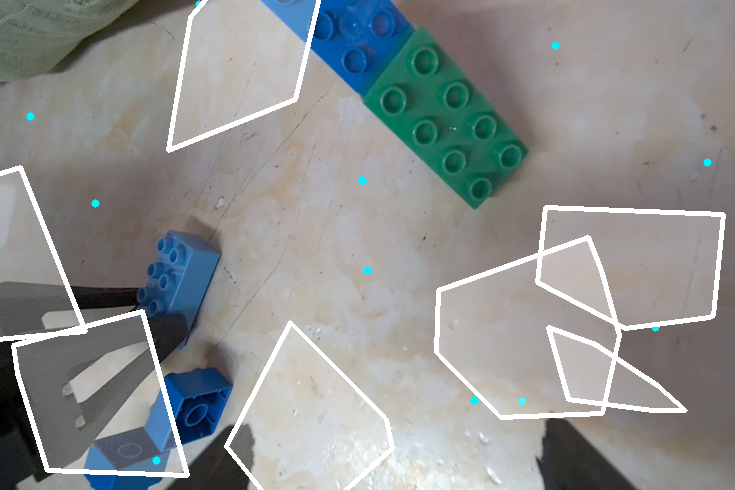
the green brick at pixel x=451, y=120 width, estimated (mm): 32
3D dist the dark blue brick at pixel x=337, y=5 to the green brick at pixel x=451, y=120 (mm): 58
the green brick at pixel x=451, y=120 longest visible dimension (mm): 66
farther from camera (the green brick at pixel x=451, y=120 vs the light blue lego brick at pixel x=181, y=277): light blue lego brick
